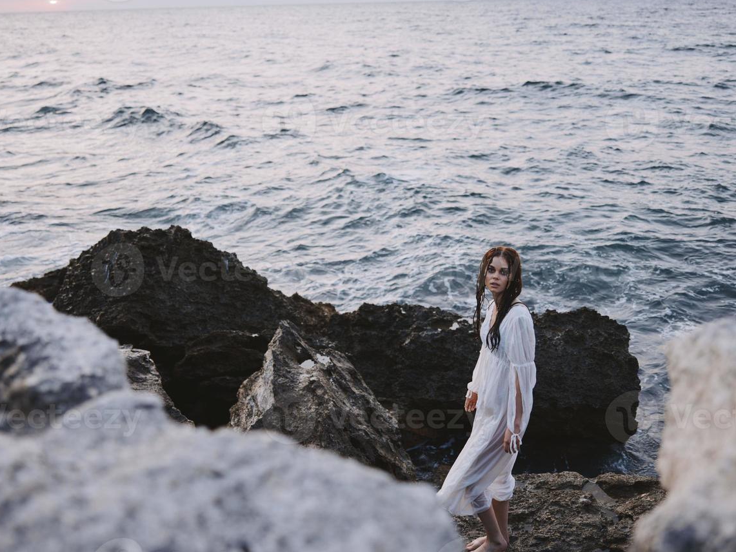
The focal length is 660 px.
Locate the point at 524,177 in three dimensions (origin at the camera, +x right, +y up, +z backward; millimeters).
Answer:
(4260, 2680, -18313)

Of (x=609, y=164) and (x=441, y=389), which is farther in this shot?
(x=609, y=164)

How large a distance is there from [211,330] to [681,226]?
465 inches

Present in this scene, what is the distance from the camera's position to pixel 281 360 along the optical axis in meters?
4.98

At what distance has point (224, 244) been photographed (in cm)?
1423

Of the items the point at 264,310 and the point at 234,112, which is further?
the point at 234,112

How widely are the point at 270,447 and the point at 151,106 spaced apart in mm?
29348

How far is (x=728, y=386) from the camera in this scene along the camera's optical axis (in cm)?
163

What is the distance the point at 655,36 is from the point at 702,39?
3.99 m

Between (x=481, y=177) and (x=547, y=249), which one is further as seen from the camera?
(x=481, y=177)

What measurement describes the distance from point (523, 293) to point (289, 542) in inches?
429

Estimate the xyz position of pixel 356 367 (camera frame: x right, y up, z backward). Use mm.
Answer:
(-129, -990, -7077)

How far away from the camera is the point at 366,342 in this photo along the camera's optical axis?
7.23 meters

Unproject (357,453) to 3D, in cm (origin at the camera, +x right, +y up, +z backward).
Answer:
(-8, -127, -470)

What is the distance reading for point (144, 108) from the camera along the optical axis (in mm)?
27882

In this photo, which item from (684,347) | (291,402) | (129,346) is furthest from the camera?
(129,346)

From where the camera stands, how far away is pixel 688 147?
2065 cm

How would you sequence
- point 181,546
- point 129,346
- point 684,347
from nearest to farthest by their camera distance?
point 181,546 → point 684,347 → point 129,346

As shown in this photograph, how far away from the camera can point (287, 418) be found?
4612 millimetres

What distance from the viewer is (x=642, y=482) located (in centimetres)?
587

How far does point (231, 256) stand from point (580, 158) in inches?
598

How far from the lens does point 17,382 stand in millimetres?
1653

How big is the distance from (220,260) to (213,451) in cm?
592
